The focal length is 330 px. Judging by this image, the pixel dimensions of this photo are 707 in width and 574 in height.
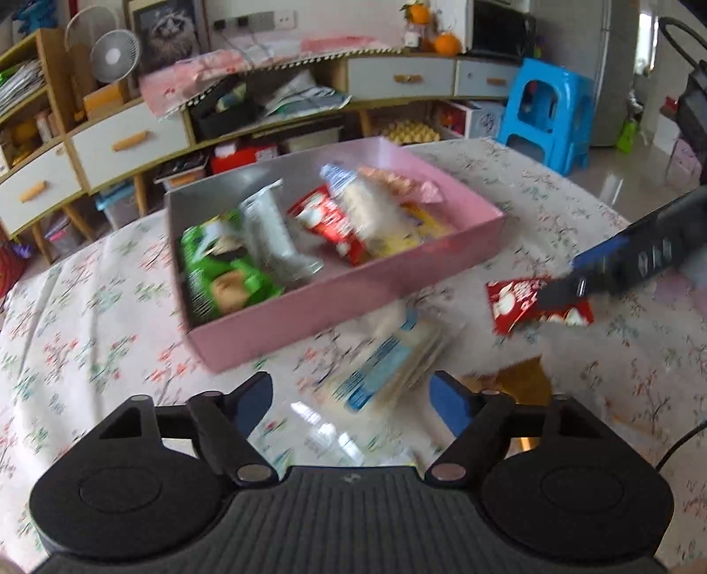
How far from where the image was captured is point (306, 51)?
80.6 cm

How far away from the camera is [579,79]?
32.04 inches

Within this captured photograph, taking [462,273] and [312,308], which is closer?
[312,308]

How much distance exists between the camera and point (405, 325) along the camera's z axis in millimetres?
204

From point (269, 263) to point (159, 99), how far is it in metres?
0.862

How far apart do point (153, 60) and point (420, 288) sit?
3.944ft

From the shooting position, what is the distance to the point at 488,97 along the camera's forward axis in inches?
45.71

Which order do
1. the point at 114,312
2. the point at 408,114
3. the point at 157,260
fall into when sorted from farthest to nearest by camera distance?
the point at 408,114 > the point at 157,260 > the point at 114,312

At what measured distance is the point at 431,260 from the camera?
8.92 inches

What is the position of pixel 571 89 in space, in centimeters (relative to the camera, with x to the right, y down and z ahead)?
(84.2, -80.4, 84.2)

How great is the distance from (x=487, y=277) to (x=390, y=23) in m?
1.353

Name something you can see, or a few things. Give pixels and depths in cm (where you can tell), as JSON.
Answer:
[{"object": "white cloth", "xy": [89, 318], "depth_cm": 22.9}, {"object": "gold pack", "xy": [526, 379], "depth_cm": 15.5}, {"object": "pink box", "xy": [336, 296], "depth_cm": 20.2}, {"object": "blue stool", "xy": [548, 118]}]

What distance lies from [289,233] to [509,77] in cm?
151.3

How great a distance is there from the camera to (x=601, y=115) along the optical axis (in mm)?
1226

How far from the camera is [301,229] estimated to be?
27.5cm

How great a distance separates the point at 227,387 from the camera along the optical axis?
7.49 inches

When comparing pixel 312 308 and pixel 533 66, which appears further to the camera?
pixel 533 66

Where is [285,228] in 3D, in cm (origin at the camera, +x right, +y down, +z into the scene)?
(-5.0, -5.5, 24.4)
